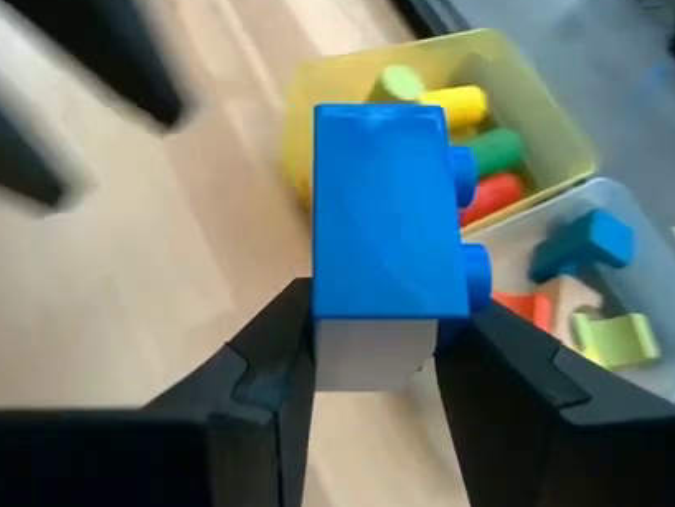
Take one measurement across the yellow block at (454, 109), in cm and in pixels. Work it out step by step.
True size ≈ 3.2 cm
Opposite edges: (451, 88), (458, 130)
Apparent size = √((458 - 451)² + (130 - 88)²) = 43 px
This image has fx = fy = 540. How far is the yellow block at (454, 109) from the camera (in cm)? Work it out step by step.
Distance = focal length · true size / apparent size = 540 · 3.2 / 43 = 40.2 cm
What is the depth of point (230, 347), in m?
0.075
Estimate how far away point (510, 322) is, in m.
0.083
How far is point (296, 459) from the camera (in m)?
0.070
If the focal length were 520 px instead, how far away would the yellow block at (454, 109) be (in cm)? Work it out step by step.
Distance = focal length · true size / apparent size = 520 · 3.2 / 43 = 38.7 cm
